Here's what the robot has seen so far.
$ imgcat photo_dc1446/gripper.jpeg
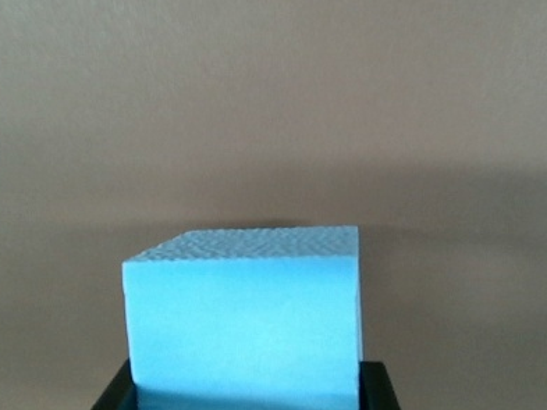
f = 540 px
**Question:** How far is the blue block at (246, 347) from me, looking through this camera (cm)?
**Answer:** 12.6

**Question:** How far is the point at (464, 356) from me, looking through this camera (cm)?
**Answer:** 21.8

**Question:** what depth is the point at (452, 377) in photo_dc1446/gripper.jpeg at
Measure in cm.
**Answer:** 22.0

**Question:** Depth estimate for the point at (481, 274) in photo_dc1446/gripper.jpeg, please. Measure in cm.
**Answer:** 21.0

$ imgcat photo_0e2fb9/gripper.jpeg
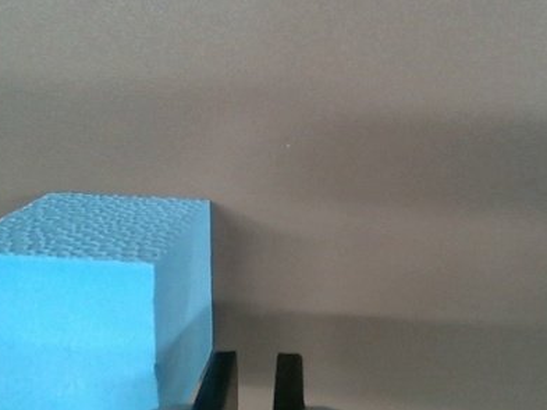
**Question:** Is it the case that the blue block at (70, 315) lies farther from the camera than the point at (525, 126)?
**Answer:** Nope.

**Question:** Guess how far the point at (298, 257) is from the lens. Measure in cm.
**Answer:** 19.3

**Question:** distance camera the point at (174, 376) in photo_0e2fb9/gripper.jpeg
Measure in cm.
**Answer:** 16.3

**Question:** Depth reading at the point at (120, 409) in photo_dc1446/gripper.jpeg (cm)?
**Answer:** 13.1

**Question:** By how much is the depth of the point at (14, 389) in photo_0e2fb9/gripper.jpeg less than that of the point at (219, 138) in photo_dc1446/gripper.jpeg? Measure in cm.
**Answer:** 5.4

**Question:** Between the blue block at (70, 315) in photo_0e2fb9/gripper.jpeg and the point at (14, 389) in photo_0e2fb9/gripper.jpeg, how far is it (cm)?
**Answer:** 2.8

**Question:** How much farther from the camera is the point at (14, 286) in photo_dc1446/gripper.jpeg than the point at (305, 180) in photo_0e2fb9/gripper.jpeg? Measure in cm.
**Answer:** 3.4

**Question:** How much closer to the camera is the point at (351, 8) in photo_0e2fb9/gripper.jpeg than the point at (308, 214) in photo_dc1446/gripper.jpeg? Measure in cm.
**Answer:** 4.2

